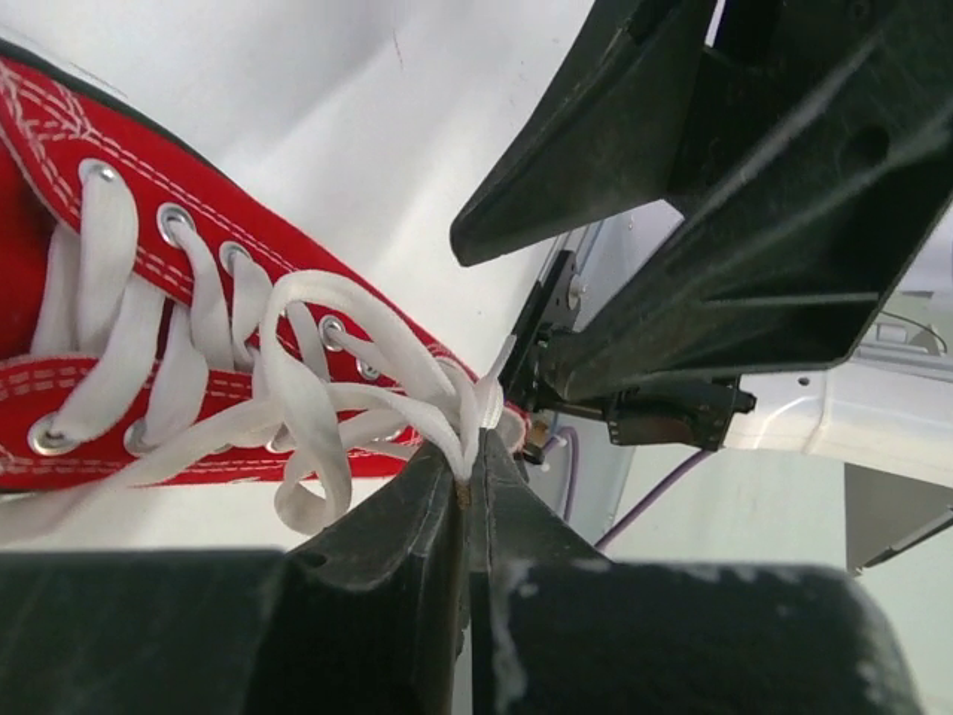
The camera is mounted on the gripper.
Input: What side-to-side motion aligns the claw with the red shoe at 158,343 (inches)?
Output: Close to 2.7 in left.
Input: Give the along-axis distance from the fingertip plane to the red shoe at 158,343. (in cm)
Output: 0.9 cm along the approach axis.
